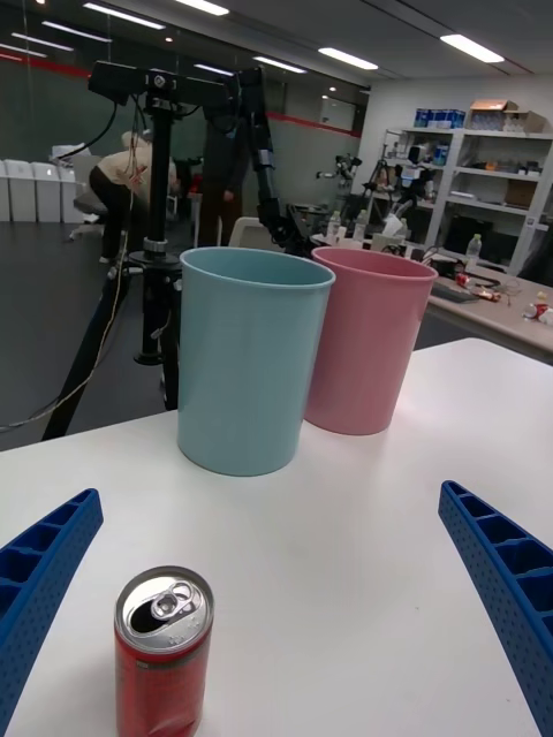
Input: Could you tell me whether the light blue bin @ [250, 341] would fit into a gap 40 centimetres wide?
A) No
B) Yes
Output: B
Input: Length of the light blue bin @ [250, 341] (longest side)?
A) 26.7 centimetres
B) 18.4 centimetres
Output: A
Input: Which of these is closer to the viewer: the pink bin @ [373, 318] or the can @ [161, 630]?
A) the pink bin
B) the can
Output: B
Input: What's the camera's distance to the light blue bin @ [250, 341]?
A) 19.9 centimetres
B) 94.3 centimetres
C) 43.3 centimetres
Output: C
